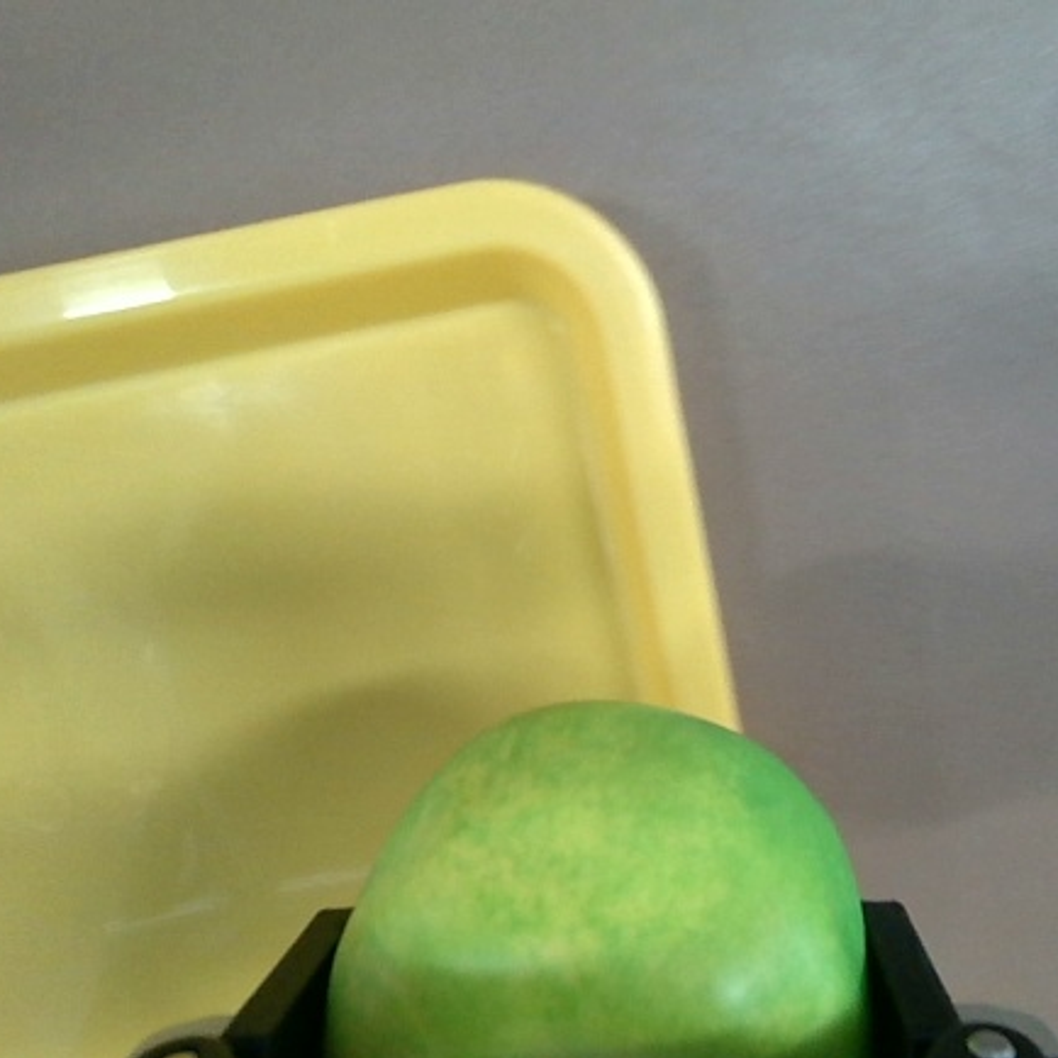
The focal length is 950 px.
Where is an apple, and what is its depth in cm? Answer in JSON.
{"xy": [600, 964], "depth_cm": 10.9}
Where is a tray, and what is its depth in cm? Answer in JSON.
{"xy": [269, 505], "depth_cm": 24.5}
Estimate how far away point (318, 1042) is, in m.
0.129
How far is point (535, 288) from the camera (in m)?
0.224
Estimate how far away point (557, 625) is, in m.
0.255
